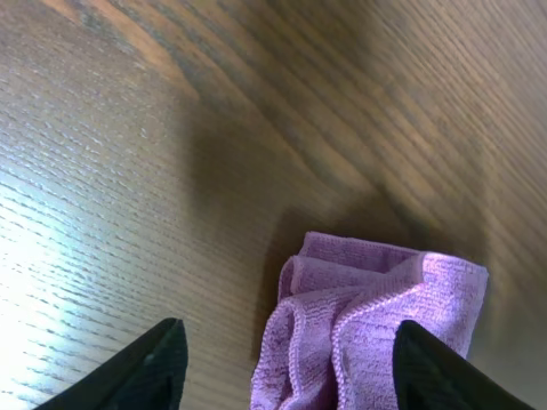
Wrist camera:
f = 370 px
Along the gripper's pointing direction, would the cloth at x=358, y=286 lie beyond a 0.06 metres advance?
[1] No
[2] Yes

2

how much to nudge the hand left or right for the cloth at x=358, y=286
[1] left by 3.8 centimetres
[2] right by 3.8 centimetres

2

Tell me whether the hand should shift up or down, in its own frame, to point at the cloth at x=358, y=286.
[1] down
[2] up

1

